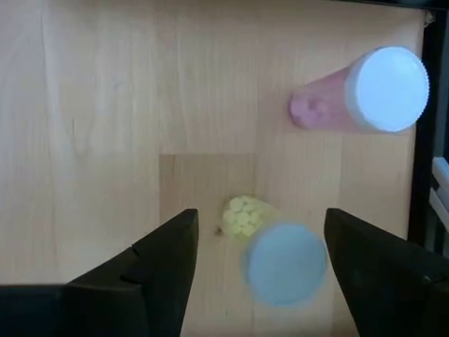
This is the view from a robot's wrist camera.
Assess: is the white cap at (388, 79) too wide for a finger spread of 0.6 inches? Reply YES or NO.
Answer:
YES
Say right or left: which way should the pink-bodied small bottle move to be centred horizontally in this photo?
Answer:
left
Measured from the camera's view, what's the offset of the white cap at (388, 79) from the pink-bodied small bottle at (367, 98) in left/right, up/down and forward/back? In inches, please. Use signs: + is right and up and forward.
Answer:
(0.3, 0.2, 0.0)
